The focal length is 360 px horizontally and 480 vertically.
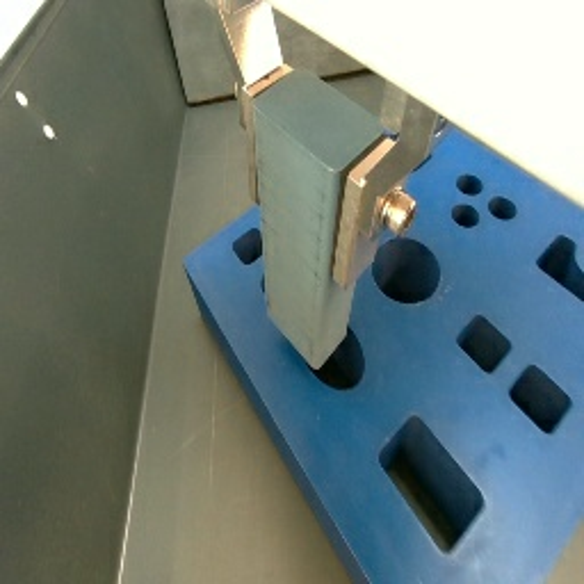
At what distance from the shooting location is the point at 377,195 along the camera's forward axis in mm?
109

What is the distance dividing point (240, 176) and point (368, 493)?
0.921 feet

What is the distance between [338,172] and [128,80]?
314 millimetres

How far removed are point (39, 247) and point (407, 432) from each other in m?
0.226

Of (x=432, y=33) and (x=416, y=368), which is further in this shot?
(x=416, y=368)

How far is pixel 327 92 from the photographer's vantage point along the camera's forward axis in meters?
0.122

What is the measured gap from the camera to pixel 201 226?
34.7 cm

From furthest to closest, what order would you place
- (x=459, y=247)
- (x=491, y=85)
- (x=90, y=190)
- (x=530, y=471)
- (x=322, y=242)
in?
(x=90, y=190) → (x=459, y=247) → (x=530, y=471) → (x=322, y=242) → (x=491, y=85)

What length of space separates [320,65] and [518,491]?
408mm

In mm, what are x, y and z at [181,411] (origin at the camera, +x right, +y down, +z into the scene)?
(-74, 63, 255)

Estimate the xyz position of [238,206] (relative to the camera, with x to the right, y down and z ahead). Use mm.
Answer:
(-47, -66, 356)

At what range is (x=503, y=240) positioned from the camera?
9.18 inches

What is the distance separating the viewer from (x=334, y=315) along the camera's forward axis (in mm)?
162

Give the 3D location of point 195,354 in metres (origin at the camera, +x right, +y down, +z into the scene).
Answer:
(-0.070, 0.035, 0.276)

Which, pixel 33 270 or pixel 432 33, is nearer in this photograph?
pixel 432 33

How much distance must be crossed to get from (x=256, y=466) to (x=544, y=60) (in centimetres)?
21.4

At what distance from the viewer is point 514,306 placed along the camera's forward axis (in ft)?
0.685

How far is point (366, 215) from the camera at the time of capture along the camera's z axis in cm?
11.0

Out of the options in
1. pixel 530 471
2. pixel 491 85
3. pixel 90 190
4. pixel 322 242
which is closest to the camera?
pixel 491 85

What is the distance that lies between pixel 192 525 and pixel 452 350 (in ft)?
0.568

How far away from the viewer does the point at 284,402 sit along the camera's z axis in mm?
195

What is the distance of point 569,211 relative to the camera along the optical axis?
240 millimetres
